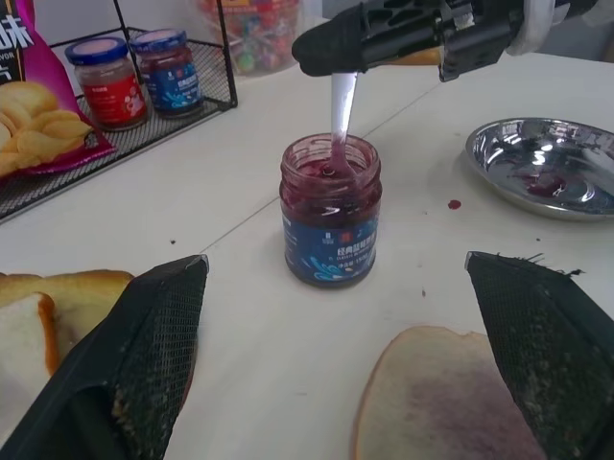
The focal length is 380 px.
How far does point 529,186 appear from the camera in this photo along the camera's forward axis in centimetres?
30.2

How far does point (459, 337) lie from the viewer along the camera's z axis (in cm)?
19.4

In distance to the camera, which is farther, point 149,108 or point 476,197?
point 149,108

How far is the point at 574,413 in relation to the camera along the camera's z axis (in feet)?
0.207

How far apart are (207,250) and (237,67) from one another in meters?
0.364

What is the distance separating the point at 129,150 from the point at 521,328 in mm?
394

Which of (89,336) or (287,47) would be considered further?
(287,47)

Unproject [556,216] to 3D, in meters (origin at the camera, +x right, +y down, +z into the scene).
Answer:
(0.178, -0.014, 0.268)

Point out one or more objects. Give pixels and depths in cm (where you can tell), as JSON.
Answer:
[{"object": "jam", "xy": [331, 182], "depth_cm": 19.4}, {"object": "shallow metal dish", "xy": [547, 163], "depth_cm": 32.1}, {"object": "spoon", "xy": [340, 121], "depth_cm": 20.7}, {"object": "small open glass jar", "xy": [331, 224]}]

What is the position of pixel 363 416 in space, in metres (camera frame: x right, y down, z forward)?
(0.025, 0.080, 0.168)

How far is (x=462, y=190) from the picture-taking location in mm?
310

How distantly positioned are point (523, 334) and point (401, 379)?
0.367 feet

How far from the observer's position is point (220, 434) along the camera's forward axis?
0.579 ft

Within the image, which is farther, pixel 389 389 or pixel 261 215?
pixel 261 215

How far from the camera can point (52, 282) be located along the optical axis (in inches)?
9.01

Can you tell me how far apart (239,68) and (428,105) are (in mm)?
270

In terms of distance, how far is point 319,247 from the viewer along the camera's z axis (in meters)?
0.217

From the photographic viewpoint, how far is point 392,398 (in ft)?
0.564
